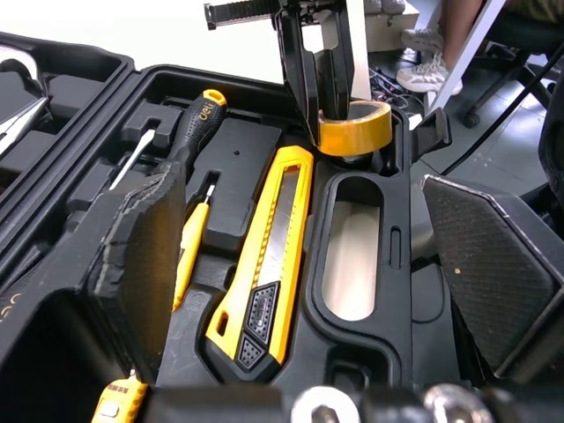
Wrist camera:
- Find the depth of the spot at (x=318, y=241).
(A) 175 millimetres (B) 43 millimetres (C) 86 millimetres
- (A) 175 millimetres
- Compare the depth of the spot at (x=213, y=397) and the spot at (x=506, y=202); which is closer to the camera?
(A) the spot at (x=213, y=397) (B) the spot at (x=506, y=202)
- (A) the spot at (x=213, y=397)
- Work out how far the spot at (x=263, y=319) is from the camera's viewpoint.
(A) 73 millimetres (B) 152 millimetres
- (B) 152 millimetres
- does the spot at (x=290, y=132) exceed 100 millimetres in distance from the camera
(A) No (B) Yes
- (B) Yes
- Judging from the image, how far is the spot at (x=358, y=126) from the spot at (x=290, y=132)?
(A) 31 millimetres (B) 60 millimetres (C) 8 millimetres (D) 16 millimetres
- (B) 60 millimetres
- How far is the spot at (x=176, y=119) from where the picture was taken?
(A) 320 millimetres (B) 227 millimetres (C) 161 millimetres
- (B) 227 millimetres
- How far back from the lens is the spot at (x=358, y=126)?
(A) 386 millimetres (B) 99 millimetres (C) 196 millimetres
- (C) 196 millimetres
- Measure the spot at (x=318, y=241) to the spot at (x=263, y=319), straight line.
(A) 27 millimetres (B) 48 millimetres
- (B) 48 millimetres
